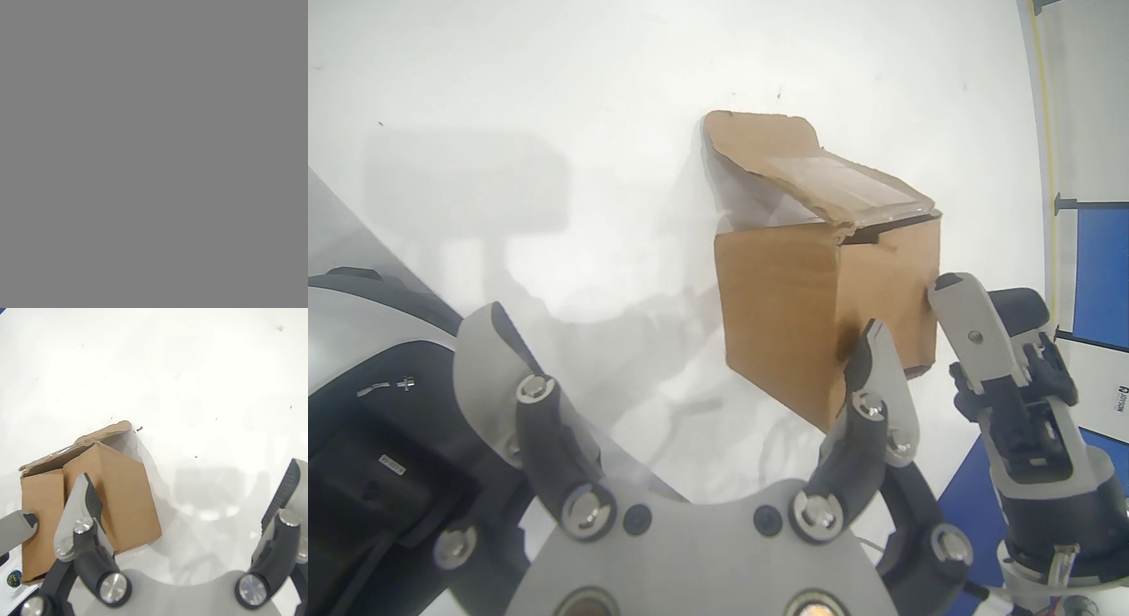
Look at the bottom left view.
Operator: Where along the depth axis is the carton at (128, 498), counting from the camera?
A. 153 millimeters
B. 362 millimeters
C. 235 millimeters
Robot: A.
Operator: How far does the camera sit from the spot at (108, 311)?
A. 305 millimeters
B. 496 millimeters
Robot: A.
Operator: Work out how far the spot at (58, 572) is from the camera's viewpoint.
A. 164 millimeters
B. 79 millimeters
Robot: B.
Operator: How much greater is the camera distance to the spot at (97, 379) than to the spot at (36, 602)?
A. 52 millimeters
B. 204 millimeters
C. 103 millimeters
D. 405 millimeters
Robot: B.
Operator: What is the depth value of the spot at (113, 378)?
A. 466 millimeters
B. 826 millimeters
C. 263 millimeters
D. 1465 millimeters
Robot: C.
